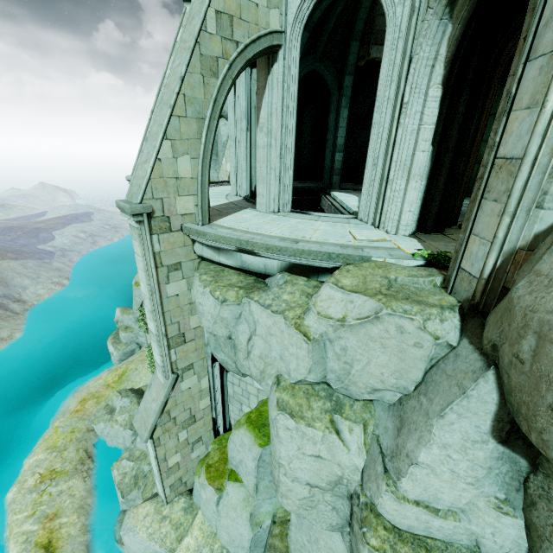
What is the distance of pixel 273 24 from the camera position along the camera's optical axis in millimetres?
6781

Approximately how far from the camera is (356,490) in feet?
13.7

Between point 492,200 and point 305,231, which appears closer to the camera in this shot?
point 492,200

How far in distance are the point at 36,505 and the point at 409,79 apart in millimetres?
22877

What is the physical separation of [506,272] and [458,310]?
0.71m

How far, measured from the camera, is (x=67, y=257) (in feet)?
144

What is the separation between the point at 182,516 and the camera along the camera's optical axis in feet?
30.7

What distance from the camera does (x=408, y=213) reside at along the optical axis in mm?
6574

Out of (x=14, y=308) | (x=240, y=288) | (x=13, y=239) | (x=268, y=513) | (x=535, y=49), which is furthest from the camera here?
(x=13, y=239)

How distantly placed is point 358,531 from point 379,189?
22.8ft

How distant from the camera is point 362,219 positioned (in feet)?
26.6

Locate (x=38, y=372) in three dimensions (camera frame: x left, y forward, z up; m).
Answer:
(22.24, 25.83, -9.00)

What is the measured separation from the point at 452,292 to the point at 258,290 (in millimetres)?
3289

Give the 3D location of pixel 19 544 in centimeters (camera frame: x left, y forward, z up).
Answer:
(1160, 1248, -1211)

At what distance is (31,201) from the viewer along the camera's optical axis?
77.2 meters

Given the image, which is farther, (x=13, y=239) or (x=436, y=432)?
(x=13, y=239)

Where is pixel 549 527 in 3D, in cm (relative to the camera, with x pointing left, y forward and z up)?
(-261, 264, -240)

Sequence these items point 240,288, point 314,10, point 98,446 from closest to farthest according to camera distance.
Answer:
point 240,288, point 314,10, point 98,446

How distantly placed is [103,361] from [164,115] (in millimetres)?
30180

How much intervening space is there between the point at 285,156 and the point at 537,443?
7.98 metres

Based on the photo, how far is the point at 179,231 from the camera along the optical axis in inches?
267

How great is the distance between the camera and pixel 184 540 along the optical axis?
321 inches

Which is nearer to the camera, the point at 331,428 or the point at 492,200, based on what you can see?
the point at 492,200
